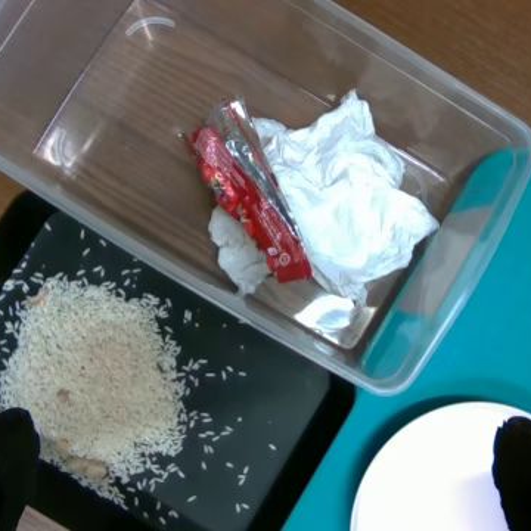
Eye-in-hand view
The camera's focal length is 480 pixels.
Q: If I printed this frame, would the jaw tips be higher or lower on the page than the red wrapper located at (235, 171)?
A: Lower.
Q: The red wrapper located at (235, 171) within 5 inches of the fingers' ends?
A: No.
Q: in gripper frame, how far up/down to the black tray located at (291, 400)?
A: 7.0 inches down.
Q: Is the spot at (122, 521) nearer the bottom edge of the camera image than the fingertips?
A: Yes.
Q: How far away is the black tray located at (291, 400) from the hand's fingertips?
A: Around 10.9 inches.
